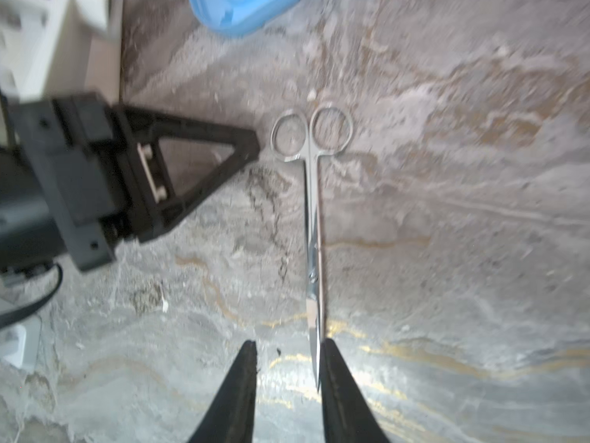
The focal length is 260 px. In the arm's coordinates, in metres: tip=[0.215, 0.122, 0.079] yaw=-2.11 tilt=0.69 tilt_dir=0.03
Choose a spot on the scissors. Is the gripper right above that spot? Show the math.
Scissors: pixel (312, 150)
Where the gripper would land: (330, 305)
Error right in the image ≈ -0.009 m
Error up in the image ≈ 0.090 m
Image right, in the arm's axes = (cos(yaw), sin(yaw)) = (cos(-2.11), sin(-2.11)) = (-0.513, -0.858)
Image up, in the arm's axes = (-sin(yaw), cos(yaw)) = (0.858, -0.513)
Move = error right × image right + error up × image up = -0.009 × (-0.513, -0.858) + 0.090 × (0.858, -0.513) = (0.082, -0.038) m
Goal = tip + move = (0.215, 0.122) + (0.082, -0.038) = (0.297, 0.084) m
Distance to move = √(0.082² + (-0.038)²) = 0.090 m
Lined up (within 0.02 m)? 0.090 ≥ 0.02, so no
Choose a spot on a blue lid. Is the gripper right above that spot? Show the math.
Blue lid: pixel (234, 3)
Where the gripper would land: (330, 305)
Error right in the image ≈ -0.066 m
Error up in the image ≈ 0.200 m
Image right, in the arm's axes = (cos(yaw), sin(yaw)) = (cos(-2.11), sin(-2.11)) = (-0.513, -0.858)
Image up, in the arm's axes = (-sin(yaw), cos(yaw)) = (0.858, -0.513)
Move = error right × image right + error up × image up = -0.066 × (-0.513, -0.858) + 0.200 × (0.858, -0.513) = (0.205, -0.046) m
Goal = tip + move = (0.215, 0.122) + (0.205, -0.046) = (0.420, 0.076) m
Distance to move = √(0.205² + (-0.046)²) = 0.210 m
Lined up (within 0.02 m)? 0.210 ≥ 0.02, so no
